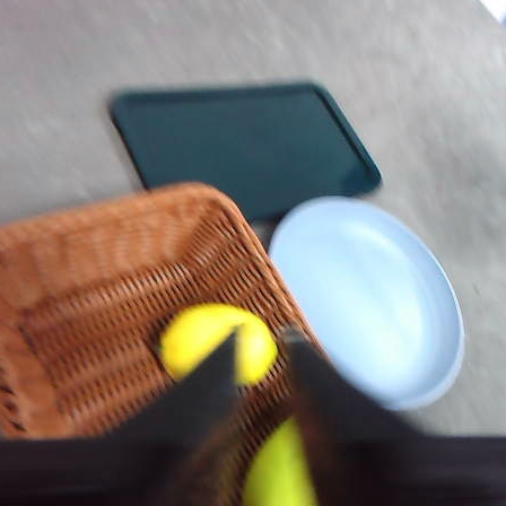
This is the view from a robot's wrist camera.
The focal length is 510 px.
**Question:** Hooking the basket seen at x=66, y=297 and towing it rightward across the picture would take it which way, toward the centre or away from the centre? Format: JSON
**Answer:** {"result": "toward the centre"}

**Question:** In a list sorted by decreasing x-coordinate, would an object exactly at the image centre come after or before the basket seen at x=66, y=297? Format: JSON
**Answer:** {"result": "before"}

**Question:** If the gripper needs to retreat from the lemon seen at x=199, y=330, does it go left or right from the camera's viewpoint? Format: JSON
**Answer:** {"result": "right"}

